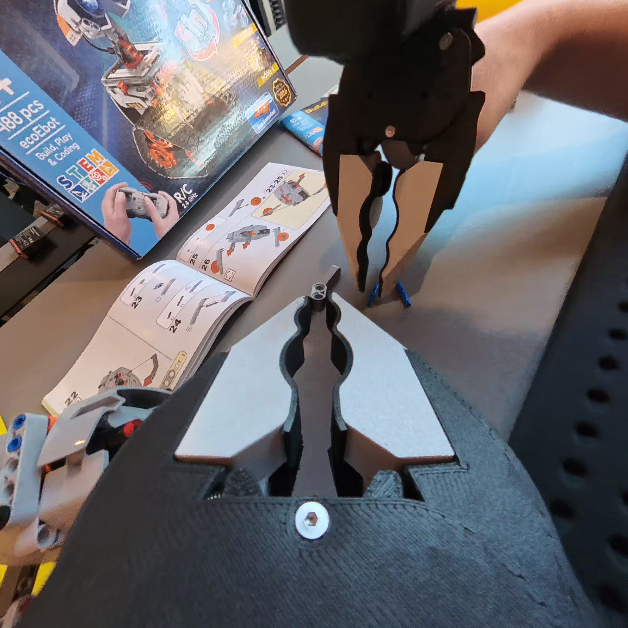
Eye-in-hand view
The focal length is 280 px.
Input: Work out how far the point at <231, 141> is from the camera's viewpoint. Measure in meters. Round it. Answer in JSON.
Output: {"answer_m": 0.36}
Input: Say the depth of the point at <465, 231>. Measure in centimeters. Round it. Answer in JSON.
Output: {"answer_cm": 25}
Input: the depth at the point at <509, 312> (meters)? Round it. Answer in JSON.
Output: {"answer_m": 0.21}
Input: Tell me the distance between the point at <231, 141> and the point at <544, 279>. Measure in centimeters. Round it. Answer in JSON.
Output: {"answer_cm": 37}
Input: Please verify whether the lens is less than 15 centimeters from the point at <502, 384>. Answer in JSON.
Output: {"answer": false}
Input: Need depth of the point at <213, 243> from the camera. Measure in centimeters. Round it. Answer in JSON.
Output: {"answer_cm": 32}
